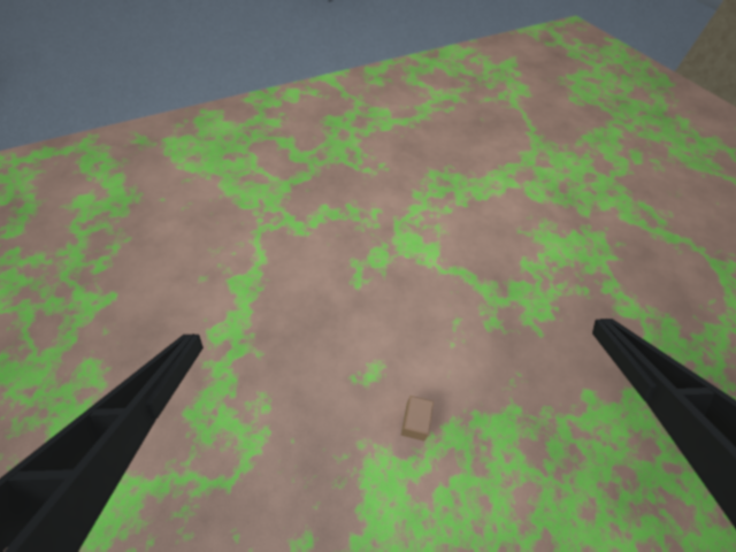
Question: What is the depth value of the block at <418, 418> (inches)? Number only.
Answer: 11.8

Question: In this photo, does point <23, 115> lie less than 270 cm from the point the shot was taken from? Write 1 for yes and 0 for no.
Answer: 1

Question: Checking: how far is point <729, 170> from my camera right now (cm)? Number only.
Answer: 54.0

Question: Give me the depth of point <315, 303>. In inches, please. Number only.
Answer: 14.9

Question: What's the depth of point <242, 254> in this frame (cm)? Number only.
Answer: 40.5

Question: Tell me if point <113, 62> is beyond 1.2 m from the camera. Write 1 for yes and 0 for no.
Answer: 1

